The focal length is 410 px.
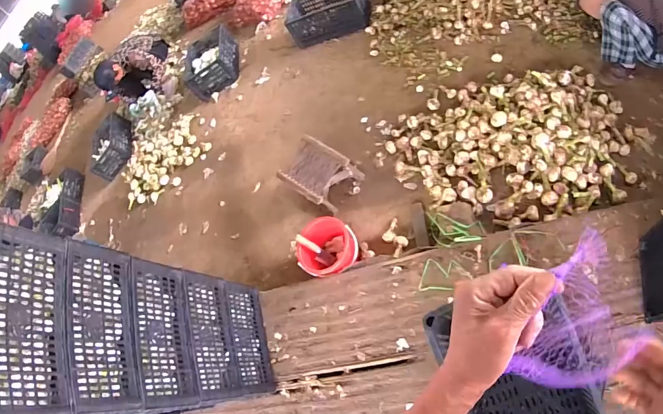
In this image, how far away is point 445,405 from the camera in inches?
11.92

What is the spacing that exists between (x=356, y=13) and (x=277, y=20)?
2.462 feet

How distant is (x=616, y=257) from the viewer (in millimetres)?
1100

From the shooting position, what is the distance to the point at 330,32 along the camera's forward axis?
222.6 centimetres

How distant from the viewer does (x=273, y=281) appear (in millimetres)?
1862

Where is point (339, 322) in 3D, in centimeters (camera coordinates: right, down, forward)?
(2.6, 42.6, 146.8)

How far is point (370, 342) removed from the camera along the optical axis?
1.396 meters

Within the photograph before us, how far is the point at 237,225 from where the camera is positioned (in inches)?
79.84

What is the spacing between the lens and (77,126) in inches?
140.96

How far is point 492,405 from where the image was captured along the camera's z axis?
2.812 feet

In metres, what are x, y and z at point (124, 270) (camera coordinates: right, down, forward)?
(-0.619, 0.149, 1.075)

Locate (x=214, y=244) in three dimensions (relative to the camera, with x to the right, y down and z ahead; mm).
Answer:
(-614, 170, 2038)

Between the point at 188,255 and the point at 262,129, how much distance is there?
0.765m

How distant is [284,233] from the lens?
6.139ft
